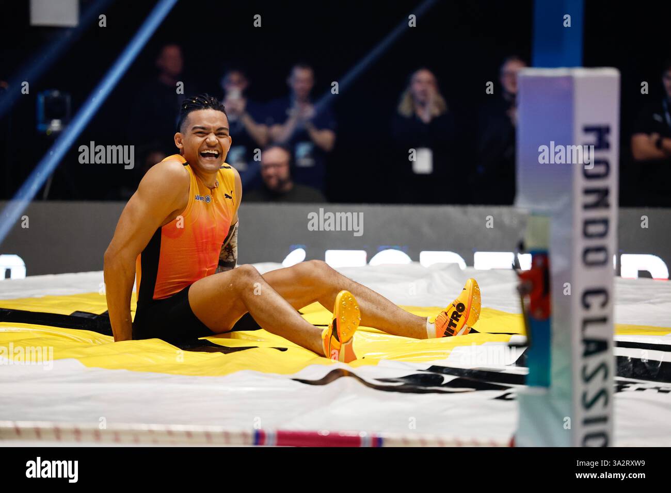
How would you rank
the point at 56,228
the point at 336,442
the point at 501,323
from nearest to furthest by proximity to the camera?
the point at 336,442 < the point at 501,323 < the point at 56,228

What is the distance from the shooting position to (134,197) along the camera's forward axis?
16.2 feet

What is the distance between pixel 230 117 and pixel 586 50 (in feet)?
10.2

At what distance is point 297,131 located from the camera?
11.5m

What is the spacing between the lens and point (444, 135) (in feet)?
33.2

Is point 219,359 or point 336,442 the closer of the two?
point 336,442

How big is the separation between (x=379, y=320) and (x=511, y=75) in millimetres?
4147

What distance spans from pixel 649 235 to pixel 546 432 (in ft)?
23.2

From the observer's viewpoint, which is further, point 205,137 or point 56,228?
point 56,228

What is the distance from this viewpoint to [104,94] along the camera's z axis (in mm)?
12000

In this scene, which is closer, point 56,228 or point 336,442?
point 336,442

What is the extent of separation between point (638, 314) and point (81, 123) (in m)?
6.16

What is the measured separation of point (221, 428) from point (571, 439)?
100 cm

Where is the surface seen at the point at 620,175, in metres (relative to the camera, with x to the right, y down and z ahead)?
(1.93, -0.48, 10.55)

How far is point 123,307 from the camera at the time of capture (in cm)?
500

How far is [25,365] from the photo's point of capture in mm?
4293

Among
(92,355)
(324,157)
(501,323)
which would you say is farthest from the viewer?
(324,157)

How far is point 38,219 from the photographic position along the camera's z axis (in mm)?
9633

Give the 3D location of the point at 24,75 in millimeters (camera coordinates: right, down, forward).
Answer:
(-2280, -1254, 11398)

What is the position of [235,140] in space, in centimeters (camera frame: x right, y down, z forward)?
(-75, -79, 1156)

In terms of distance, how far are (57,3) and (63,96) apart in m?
0.64

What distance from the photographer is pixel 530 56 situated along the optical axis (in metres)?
12.5
